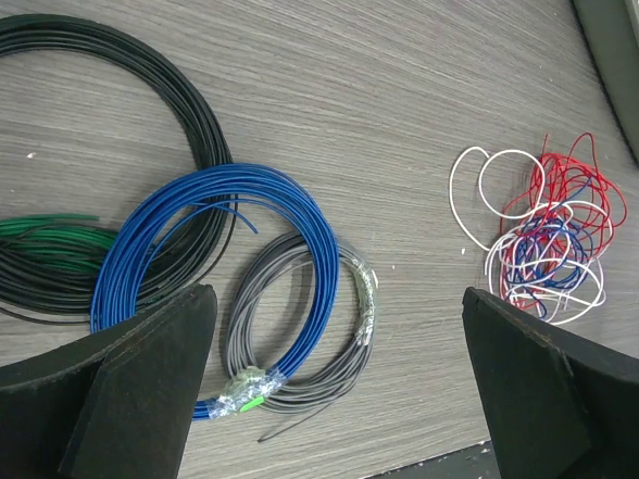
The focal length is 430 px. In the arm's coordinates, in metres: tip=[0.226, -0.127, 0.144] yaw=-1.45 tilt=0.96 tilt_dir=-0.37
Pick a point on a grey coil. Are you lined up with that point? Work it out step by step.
Grey coil: at (286, 253)
Where the gripper would land if it went straight down: (220, 259)
Error right in the picture ≈ 0.038 m
Error up in the picture ≈ 0.002 m
Picture right, in the arm's axes = (cos(yaw), sin(yaw)) = (cos(-1.45), sin(-1.45)) = (0.121, -0.993)
Picture up, in the arm's axes = (-sin(yaw), cos(yaw)) = (0.993, 0.121)
Move = error right · picture right + error up · picture up = 0.038 · (0.121, -0.993) + 0.002 · (0.993, 0.121) = (0.007, -0.037) m
Target = tip + move = (0.226, -0.127) + (0.007, -0.037) = (0.233, -0.164) m
Length of the move = √(0.007² + (-0.037)²) = 0.038 m
Lined up (within 0.02 m)? 0.038 ≥ 0.02, so no
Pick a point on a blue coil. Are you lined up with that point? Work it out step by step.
Blue coil: at (257, 185)
Where the gripper would land if it went straight down: (220, 259)
Error right in the picture ≈ 0.013 m
Error up in the picture ≈ 0.044 m
Picture right, in the arm's axes = (cos(yaw), sin(yaw)) = (cos(-1.45), sin(-1.45)) = (0.121, -0.993)
Picture up, in the arm's axes = (-sin(yaw), cos(yaw)) = (0.993, 0.121)
Move = error right · picture right + error up · picture up = 0.013 · (0.121, -0.993) + 0.044 · (0.993, 0.121) = (0.045, -0.008) m
Target = tip + move = (0.226, -0.127) + (0.045, -0.008) = (0.271, -0.135) m
Length of the move = √(0.045² + (-0.008)²) = 0.046 m
Lined up (within 0.02 m)? 0.046 ≥ 0.02, so no
